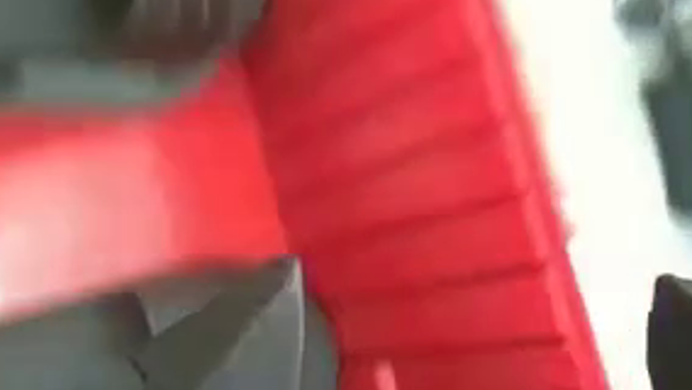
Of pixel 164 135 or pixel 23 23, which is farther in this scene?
pixel 164 135

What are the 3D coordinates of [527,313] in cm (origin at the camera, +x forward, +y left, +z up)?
(34.3, -8.0, -5.1)

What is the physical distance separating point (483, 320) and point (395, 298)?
5.8 centimetres

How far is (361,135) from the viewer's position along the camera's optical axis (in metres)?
0.408

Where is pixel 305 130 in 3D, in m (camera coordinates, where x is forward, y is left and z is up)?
(0.446, 0.022, 0.037)

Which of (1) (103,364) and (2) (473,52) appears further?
(1) (103,364)

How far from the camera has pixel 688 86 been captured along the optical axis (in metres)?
2.516

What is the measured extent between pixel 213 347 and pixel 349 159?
343 mm

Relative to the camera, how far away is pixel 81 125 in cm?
44.0

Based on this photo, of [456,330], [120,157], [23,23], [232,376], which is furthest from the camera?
[120,157]

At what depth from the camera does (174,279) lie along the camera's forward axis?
434 mm

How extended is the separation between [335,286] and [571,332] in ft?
0.506

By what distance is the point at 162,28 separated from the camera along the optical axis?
36.0cm

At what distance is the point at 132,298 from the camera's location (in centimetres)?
41.0

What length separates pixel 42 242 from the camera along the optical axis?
16.40 inches

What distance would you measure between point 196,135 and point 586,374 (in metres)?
0.261

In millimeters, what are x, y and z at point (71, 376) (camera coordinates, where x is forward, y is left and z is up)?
(381, 127, -84)

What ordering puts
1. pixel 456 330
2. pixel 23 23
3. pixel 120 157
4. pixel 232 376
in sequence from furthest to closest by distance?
1. pixel 120 157
2. pixel 456 330
3. pixel 23 23
4. pixel 232 376

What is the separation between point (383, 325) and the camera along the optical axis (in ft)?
1.383

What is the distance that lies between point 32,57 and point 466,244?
20.6 cm

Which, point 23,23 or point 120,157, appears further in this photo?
point 120,157

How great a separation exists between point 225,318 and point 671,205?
2.725 meters

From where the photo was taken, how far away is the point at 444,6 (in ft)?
1.135
